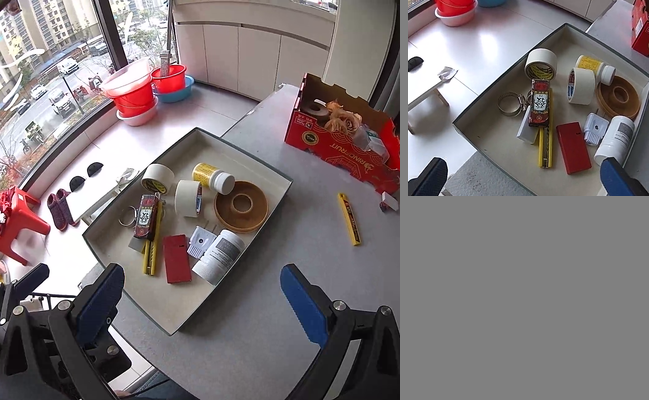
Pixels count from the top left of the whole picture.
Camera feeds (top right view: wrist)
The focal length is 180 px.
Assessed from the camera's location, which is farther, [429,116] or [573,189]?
[429,116]

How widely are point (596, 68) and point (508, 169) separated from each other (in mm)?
192

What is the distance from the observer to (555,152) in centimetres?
23.4

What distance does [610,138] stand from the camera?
8.48 inches

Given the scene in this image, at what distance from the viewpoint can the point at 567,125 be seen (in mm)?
243

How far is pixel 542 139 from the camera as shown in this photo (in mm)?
229

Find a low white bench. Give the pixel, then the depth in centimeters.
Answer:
[415, 94], 65.5 centimeters

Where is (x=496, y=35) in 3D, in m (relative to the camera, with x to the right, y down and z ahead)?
(-0.210, -0.416, 1.159)

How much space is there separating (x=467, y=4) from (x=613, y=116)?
3.980ft

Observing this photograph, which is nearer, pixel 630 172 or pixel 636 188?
pixel 636 188

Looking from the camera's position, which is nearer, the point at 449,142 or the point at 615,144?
the point at 615,144

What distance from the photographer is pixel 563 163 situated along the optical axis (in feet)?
0.744

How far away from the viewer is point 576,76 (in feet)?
0.791

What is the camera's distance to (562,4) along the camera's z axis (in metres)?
1.307

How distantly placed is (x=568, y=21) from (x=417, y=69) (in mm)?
1102

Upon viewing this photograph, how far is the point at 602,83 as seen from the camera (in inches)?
11.07

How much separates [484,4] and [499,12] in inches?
5.89

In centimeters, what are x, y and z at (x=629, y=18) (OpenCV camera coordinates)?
(31.7, -25.3, 47.5)
